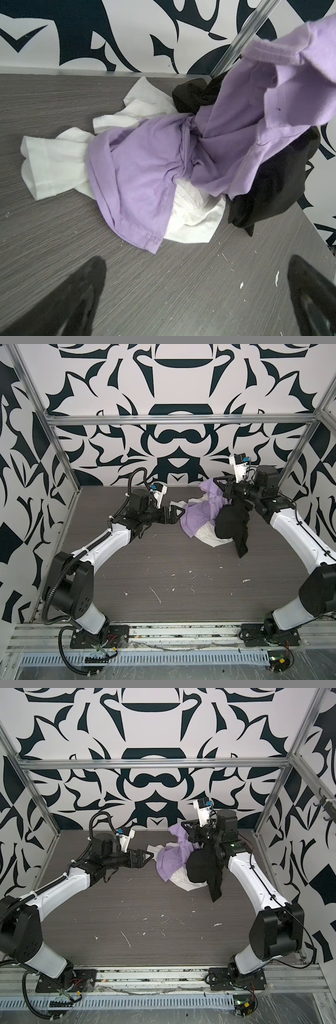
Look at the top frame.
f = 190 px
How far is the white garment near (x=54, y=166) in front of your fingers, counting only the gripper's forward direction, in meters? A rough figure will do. 0.17 meters
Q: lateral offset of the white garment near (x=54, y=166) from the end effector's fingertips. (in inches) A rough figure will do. 7 inches to the left
